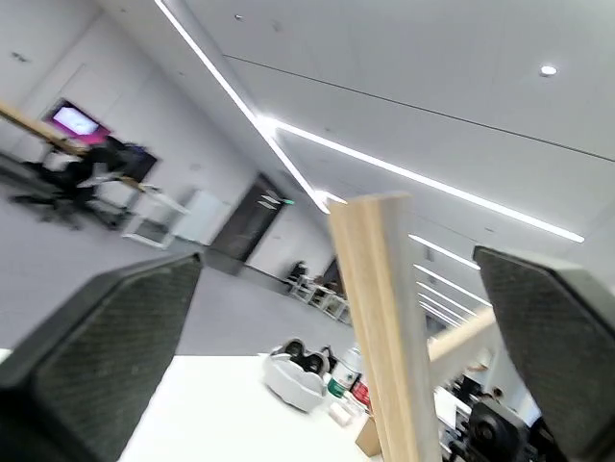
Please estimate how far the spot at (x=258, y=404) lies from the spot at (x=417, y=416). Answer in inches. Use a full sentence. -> The real-world distance between the spot at (x=258, y=404) and the spot at (x=417, y=416) is approximately 24.1 inches.
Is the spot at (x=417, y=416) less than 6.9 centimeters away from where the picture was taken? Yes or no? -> No
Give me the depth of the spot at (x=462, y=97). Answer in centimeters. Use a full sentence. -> In camera coordinates, the spot at (x=462, y=97) has a depth of 226.2 centimeters.
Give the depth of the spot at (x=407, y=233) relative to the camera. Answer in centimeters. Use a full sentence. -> The spot at (x=407, y=233) has a depth from the camera of 13.0 centimeters.
